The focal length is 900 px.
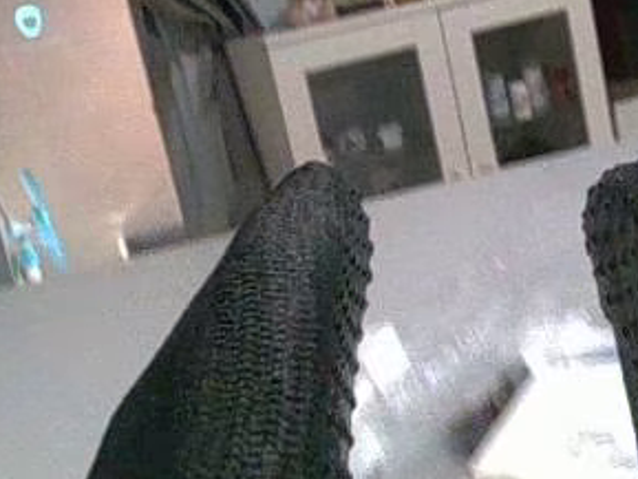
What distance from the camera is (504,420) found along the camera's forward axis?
0.38 metres

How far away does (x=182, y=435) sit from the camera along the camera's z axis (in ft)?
0.21

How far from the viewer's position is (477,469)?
0.34m

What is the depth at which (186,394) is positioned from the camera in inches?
2.59

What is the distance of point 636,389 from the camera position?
0.274 feet

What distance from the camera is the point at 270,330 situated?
69 mm

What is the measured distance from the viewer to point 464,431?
1.483ft

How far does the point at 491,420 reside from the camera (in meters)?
0.44

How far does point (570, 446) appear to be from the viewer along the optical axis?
0.34 meters
